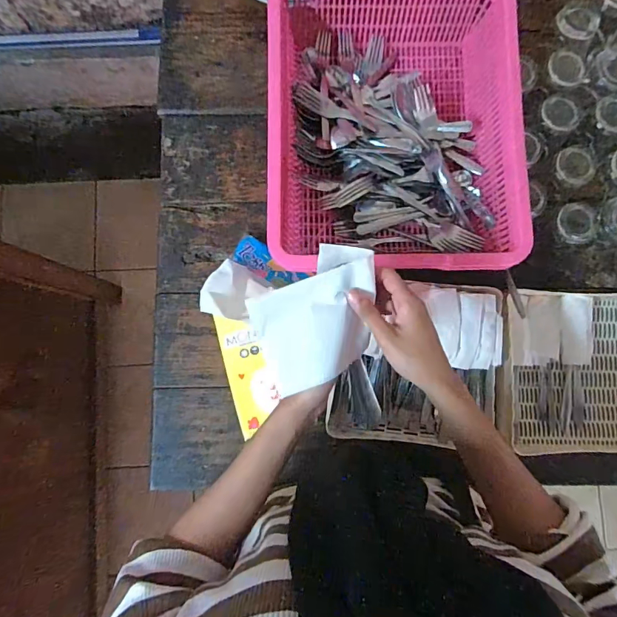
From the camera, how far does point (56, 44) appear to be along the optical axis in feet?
4.109

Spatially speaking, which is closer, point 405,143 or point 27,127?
point 405,143

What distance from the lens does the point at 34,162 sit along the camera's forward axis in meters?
1.447

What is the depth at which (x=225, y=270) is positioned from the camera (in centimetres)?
54.6

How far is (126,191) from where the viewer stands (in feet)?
4.548

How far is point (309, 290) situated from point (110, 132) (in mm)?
1402

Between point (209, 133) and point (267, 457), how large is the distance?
0.490 m

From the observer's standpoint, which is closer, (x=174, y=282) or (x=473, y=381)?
(x=473, y=381)

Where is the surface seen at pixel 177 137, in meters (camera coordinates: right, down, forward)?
(-0.194, -0.255, 0.645)

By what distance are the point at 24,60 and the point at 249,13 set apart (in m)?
1.000

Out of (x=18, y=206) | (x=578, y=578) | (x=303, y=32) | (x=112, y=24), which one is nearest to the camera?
(x=578, y=578)

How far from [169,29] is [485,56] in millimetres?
473

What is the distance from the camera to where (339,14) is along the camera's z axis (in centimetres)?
58.6

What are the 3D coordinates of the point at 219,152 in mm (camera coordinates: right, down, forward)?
(-133, -232, 643)

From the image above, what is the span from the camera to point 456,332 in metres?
0.526

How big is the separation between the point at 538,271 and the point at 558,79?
0.253 m

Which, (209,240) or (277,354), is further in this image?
(209,240)

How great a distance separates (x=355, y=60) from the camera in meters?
0.624

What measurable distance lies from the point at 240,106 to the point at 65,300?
0.701 m

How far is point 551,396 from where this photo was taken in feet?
1.862

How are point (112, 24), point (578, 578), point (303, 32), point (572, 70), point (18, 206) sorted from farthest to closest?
point (18, 206)
point (112, 24)
point (303, 32)
point (572, 70)
point (578, 578)

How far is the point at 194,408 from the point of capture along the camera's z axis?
0.594 metres

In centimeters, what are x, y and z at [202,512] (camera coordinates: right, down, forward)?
(-9.2, 17.8, 37.0)
